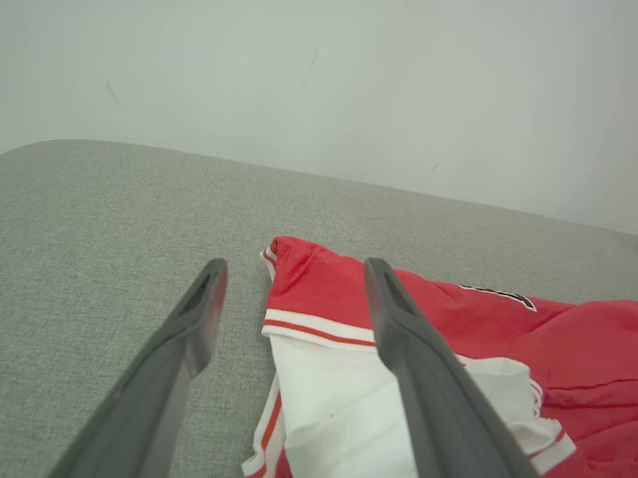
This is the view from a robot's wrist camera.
Along the depth axis, the surface at <466, 70> lies beyond the surface at <588, 409> by 0.347 meters.
Along the depth axis, the surface at <376, 45> lies beyond the surface at <134, 298> by 0.323 meters.
Along the depth axis, the surface at <526, 241> lies beyond the surface at <418, 365> by 0.328 meters.
The surface at <551, 44> appears at a camera distance of 0.552 meters.
The direct distance between the surface at <466, 70> and the surface at <526, 241> works out to 0.312 meters.
A straight line from the surface at <376, 45> to the surface at <551, 44> would be 0.280 meters long.
